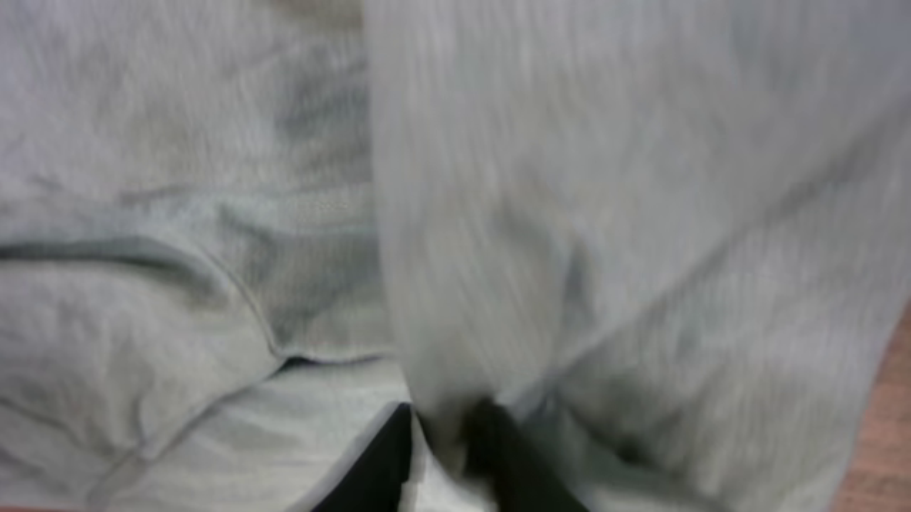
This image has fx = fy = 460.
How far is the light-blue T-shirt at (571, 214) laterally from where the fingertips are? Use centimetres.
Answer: 3.6 cm right.
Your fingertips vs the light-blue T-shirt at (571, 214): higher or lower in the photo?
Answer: Lower.
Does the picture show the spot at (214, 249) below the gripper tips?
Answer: No.
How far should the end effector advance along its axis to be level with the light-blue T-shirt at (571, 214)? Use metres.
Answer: Roughly 0.061 m.
